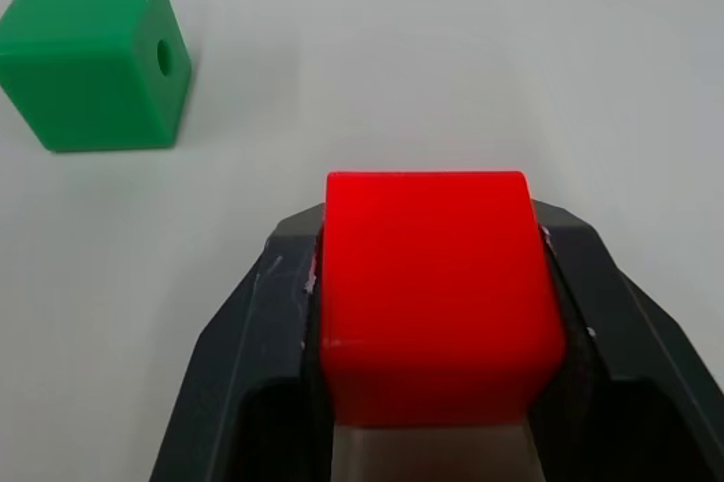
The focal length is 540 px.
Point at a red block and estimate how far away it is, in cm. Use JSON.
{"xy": [435, 289], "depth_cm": 6.5}
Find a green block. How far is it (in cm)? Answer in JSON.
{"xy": [89, 60], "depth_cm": 10.6}
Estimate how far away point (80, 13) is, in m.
0.11
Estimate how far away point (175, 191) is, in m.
0.12
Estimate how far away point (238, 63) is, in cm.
14.6
